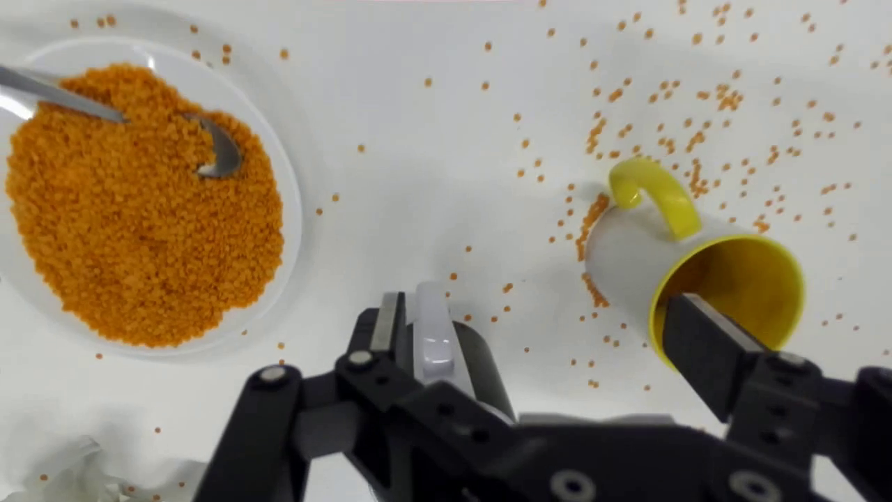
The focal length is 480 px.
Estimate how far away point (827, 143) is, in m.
0.32
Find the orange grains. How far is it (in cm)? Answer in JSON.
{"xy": [140, 223], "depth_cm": 29.0}
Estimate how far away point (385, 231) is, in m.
0.31
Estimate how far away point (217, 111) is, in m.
0.28
